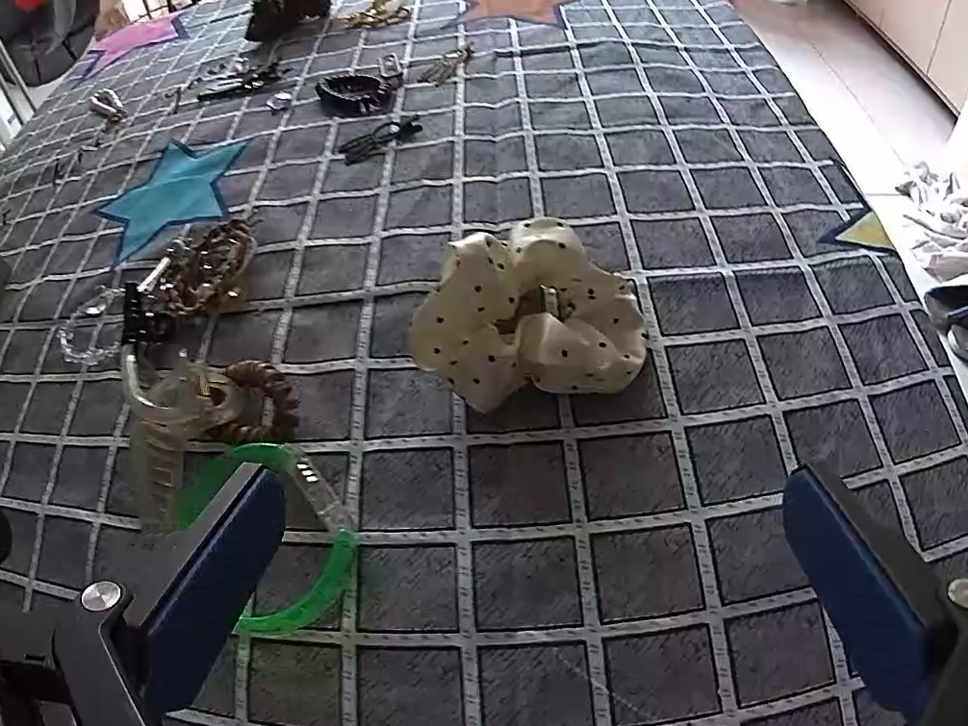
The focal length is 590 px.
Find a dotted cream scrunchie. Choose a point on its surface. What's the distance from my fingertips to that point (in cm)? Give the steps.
Where the fingertips would meet: at (535, 464), depth ≈ 12.9 cm
Dotted cream scrunchie: at (518, 310), depth ≈ 22.9 cm
Ahead = object depth − fingertip depth = 22.9 − 12.9 = 10.0 cm
Right of the fingertips ≈ -0.6 cm
Down from the fingertips ≈ -3.3 cm
Total distance = √(ahead² + right² + down²) = √(10.0² + (-0.6)² + (-3.3)²) = 10.5 cm
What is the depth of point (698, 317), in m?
0.259
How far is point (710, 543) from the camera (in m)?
0.194
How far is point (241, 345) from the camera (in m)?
0.258
